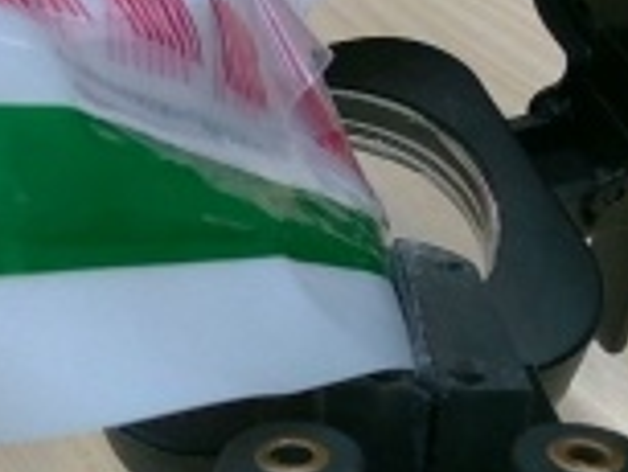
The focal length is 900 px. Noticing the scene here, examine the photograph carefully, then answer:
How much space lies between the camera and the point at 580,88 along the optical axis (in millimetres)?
146

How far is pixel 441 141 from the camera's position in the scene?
0.148 meters

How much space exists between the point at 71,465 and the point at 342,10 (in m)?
0.180

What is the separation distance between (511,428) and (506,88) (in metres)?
0.215

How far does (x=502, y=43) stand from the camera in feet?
0.967

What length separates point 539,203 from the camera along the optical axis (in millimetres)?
136

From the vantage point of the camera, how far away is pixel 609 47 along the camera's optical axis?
140 mm

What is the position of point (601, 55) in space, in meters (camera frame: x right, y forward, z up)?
(0.045, 0.142, 0.029)

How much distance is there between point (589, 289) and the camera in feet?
0.411

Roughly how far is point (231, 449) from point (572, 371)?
0.209 feet

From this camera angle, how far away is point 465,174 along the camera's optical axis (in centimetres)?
14.5

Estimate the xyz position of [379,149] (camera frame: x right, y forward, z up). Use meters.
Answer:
(0.012, 0.160, 0.015)

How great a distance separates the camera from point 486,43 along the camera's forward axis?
0.966ft

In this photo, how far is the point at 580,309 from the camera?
0.123 meters

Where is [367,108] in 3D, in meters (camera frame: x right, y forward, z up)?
(0.009, 0.154, 0.022)
